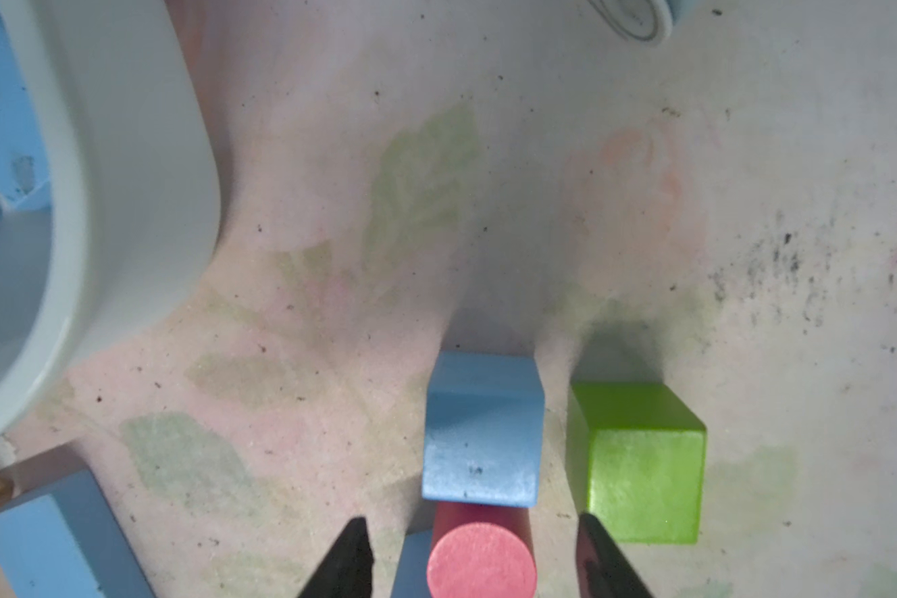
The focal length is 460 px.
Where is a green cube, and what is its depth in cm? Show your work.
Position in the image: (637, 465)
Endpoints: (586, 462), (704, 462)
Apparent span = 704 - 586 = 118 px
Actual span ≈ 2.9 cm
Depth = focal length × actual span / apparent span = 460 × 2.9 / 118 = 11.3 cm
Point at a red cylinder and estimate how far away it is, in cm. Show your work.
Position in the image: (482, 574)
Endpoints: (427, 562), (536, 571)
Apparent span = √((536 - 427)² + (571 - 562)²) = 109 px
Actual span ≈ 2.9 cm
Depth = focal length × actual span / apparent span = 460 × 2.9 / 109 = 12.2 cm
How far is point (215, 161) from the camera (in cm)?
13.8
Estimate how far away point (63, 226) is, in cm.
7.5
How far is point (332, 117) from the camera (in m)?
0.135
